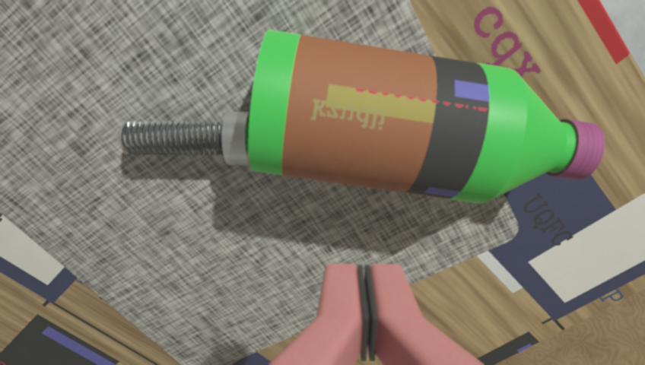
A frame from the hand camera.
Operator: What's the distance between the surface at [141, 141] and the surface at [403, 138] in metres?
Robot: around 0.146 meters
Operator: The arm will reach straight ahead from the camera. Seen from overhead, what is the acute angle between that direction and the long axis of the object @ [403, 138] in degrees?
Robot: around 85 degrees
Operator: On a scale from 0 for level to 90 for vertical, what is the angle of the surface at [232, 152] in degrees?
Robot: around 8 degrees
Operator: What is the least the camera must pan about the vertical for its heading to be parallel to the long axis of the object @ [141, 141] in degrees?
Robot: around 87 degrees
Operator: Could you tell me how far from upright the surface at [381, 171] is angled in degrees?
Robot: around 67 degrees
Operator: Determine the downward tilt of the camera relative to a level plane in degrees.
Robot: around 62 degrees
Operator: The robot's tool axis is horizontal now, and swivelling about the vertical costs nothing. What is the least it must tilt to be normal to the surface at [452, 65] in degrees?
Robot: around 14 degrees
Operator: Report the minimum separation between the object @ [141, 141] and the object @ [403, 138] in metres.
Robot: around 0.005 meters
